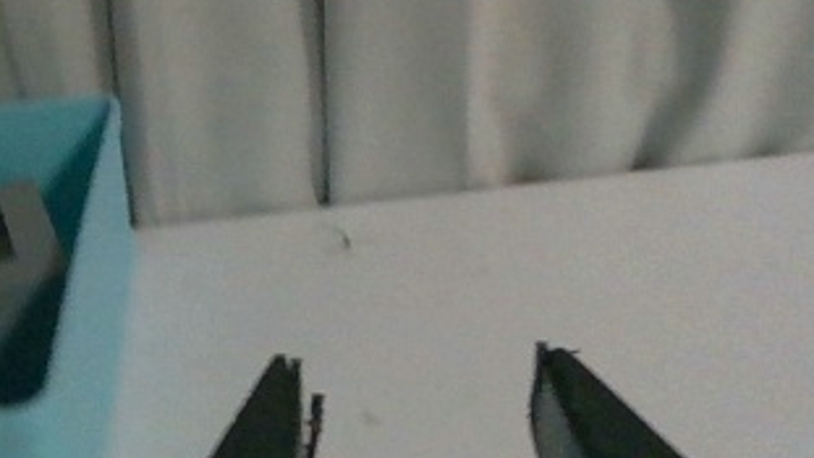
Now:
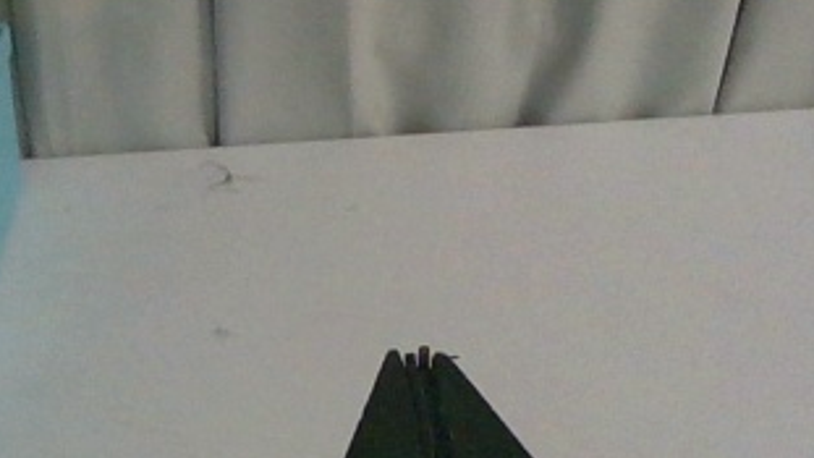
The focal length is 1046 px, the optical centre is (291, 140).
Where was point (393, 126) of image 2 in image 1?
[509, 177]
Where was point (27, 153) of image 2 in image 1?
[133, 223]
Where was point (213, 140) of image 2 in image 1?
[323, 198]
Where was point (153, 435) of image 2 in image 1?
out of view
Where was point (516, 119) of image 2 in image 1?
[634, 162]
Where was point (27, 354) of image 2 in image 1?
[169, 450]
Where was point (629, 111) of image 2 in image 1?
[751, 149]
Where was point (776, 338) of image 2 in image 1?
out of view
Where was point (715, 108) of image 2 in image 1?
out of view
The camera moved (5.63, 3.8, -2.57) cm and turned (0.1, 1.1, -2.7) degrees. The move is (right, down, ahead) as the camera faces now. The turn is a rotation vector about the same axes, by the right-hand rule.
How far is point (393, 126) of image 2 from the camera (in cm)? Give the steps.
In image 1: (509, 177)
Lens distortion: small
Corrected for the turn = (509, 177) rotated by (-0.1, -1.1, 2.7) degrees = (486, 188)
Parallax in x = 486 - 393 = 93 px
Pixels from centre = 486 - 291 = 195 px
Depth = (focal length * move right - pixels from centre * move ahead) / parallax = (1046 * 5.63 - 195 * (-2.57)) / 93 = (5888.98 - (-501.15)) / 93 = 6390.13 / 93 = 68.7 cm
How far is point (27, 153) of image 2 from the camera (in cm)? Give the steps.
In image 1: (133, 223)
Lens distortion: small
Corrected for the turn = (133, 223) rotated by (-0.1, -1.1, 2.7) degrees = (109, 217)
Parallax in x = 109 - 27 = 82 px
Pixels from centre = 109 - 291 = -182 px
Depth = (focal length * move right - pixels from centre * move ahead) / parallax = (1046 * 5.63 - (-182) * (-2.57)) / 82 = (5888.98 - 467.74) / 82 = 5421.24 / 82 = 66.1 cm
